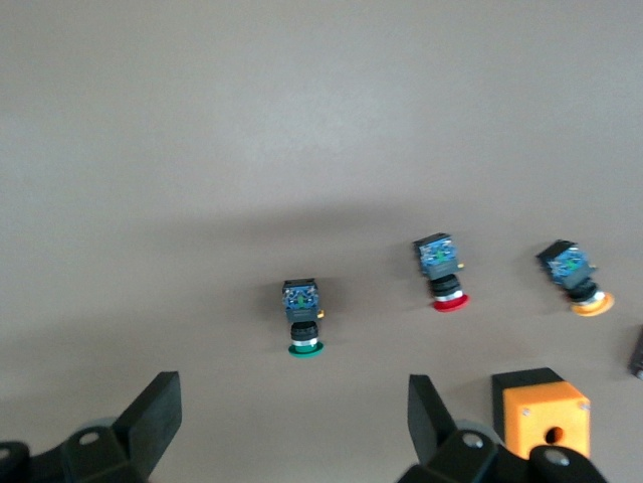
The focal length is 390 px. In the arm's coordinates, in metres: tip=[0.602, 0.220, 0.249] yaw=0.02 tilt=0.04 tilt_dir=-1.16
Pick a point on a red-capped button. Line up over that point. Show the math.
Red-capped button: pixel (443, 272)
Spot straight below the gripper: (307, 262)
Gap right in the picture ~ 0.138 m
Gap up in the picture ~ -0.007 m
Picture right, in the arm's axes = (cos(yaw), sin(yaw)) = (cos(0.02), sin(0.02)) = (1.000, 0.020)
Picture up, in the arm's axes = (-sin(yaw), cos(yaw)) = (-0.020, 1.000)
Move = gap right * picture right + gap up * picture up = 0.138 * (1.000, 0.020) + (-0.007) * (-0.020, 1.000) = (0.138, -0.004) m
Target = tip + move = (0.602, 0.220) + (0.138, -0.004) = (0.740, 0.216) m
Length of the move = sqrt(0.138**2 + (-0.004)**2) = 0.138 m
Lined up already (within 0.02 m)? 0.138 >= 0.02, so no
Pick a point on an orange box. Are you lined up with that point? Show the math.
Orange box: pixel (544, 414)
Spot straight below the gripper: (307, 262)
Gap right in the picture ~ 0.240 m
Gap up in the picture ~ -0.152 m
Picture right, in the arm's axes = (cos(yaw), sin(yaw)) = (cos(0.02), sin(0.02)) = (1.000, 0.020)
Picture up, in the arm's axes = (-sin(yaw), cos(yaw)) = (-0.020, 1.000)
Move = gap right * picture right + gap up * picture up = 0.240 * (1.000, 0.020) + (-0.152) * (-0.020, 1.000) = (0.243, -0.147) m
Target = tip + move = (0.602, 0.220) + (0.243, -0.147) = (0.845, 0.073) m
Length of the move = sqrt(0.243**2 + (-0.147)**2) = 0.284 m
Lined up (within 0.02 m)? 0.284 >= 0.02, so no
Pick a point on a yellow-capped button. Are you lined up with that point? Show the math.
Yellow-capped button: pixel (574, 277)
Spot straight below the gripper: (307, 262)
Gap right in the picture ~ 0.279 m
Gap up in the picture ~ -0.016 m
Picture right, in the arm's axes = (cos(yaw), sin(yaw)) = (cos(0.02), sin(0.02)) = (1.000, 0.020)
Picture up, in the arm's axes = (-sin(yaw), cos(yaw)) = (-0.020, 1.000)
Move = gap right * picture right + gap up * picture up = 0.279 * (1.000, 0.020) + (-0.016) * (-0.020, 1.000) = (0.279, -0.010) m
Target = tip + move = (0.602, 0.220) + (0.279, -0.010) = (0.881, 0.210) m
Length of the move = sqrt(0.279**2 + (-0.010)**2) = 0.279 m
Lined up (within 0.02 m)? 0.279 >= 0.02, so no
